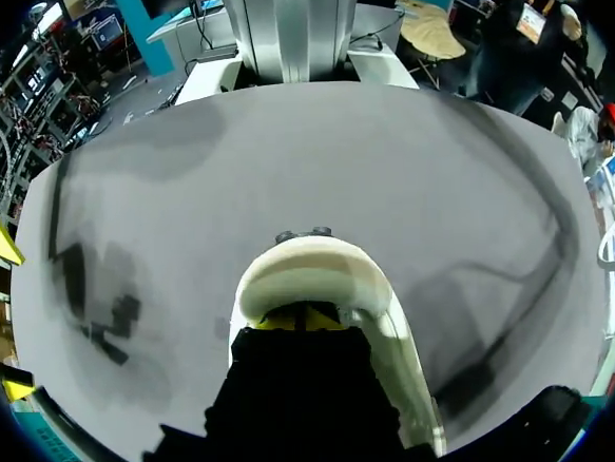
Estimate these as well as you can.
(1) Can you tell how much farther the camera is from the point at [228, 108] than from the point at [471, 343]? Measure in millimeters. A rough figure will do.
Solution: The point at [228, 108] is 94 mm farther back.
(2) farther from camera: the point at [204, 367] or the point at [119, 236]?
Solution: The point at [119, 236] is the more distant one.
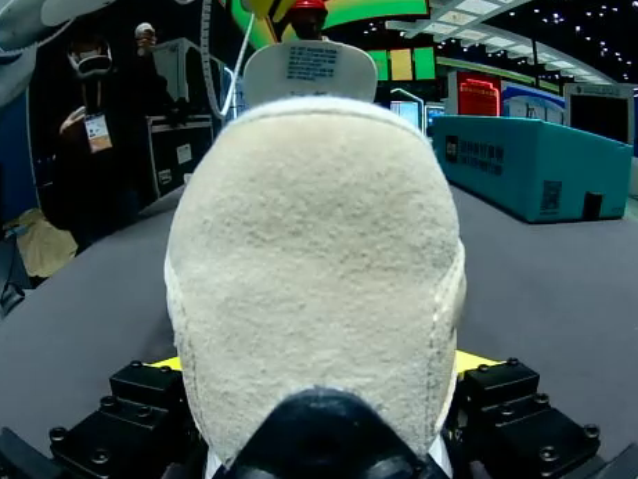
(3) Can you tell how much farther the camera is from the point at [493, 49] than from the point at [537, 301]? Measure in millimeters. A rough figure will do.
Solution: The point at [493, 49] is 4940 mm farther back.
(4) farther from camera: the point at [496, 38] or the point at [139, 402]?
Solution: The point at [496, 38] is the more distant one.
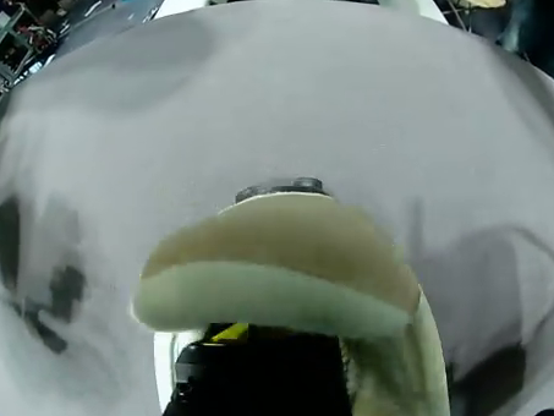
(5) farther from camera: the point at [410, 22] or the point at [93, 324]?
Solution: The point at [410, 22] is the more distant one.
